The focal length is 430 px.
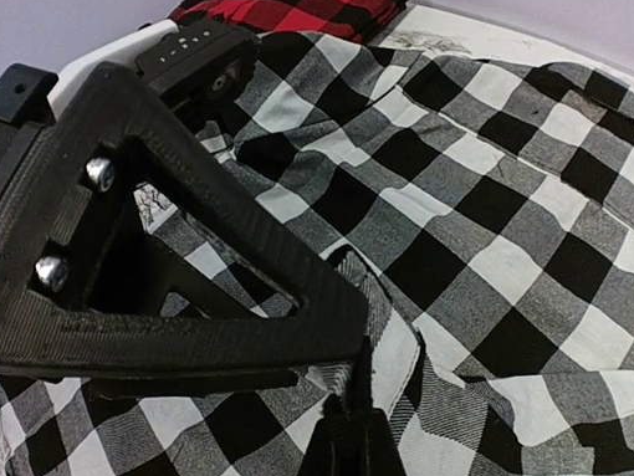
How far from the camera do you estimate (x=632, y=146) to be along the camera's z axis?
0.928 feet

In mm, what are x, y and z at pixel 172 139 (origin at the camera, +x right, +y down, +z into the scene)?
(-30, -20, 82)

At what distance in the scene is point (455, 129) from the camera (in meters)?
0.336

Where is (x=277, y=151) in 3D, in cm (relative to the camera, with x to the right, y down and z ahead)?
(-3.1, -6.7, 32.7)

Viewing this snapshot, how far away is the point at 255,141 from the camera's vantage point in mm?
323

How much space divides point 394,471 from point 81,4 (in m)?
0.669

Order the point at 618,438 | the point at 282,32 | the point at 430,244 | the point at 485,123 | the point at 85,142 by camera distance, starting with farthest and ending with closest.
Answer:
the point at 485,123
the point at 282,32
the point at 430,244
the point at 618,438
the point at 85,142

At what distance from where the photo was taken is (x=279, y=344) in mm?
82

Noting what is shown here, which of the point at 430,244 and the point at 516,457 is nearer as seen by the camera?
the point at 516,457

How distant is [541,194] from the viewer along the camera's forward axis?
0.935 ft

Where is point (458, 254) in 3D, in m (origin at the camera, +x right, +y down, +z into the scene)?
(0.092, 0.011, 0.269)

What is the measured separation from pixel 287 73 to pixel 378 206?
0.402ft

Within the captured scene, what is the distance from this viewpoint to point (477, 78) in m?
0.344

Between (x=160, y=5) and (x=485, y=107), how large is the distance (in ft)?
1.805

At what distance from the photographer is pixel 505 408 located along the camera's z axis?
21.2cm

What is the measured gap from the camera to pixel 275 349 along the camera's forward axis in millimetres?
82

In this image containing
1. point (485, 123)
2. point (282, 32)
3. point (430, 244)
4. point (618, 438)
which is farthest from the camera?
point (485, 123)

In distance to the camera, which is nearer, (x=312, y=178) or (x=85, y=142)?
(x=85, y=142)

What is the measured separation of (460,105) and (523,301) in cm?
18.6

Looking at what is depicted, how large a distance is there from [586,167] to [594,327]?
0.425ft

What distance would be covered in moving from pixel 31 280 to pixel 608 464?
0.258m

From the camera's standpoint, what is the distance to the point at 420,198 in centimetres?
30.9

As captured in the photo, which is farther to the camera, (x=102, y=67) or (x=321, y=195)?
(x=321, y=195)
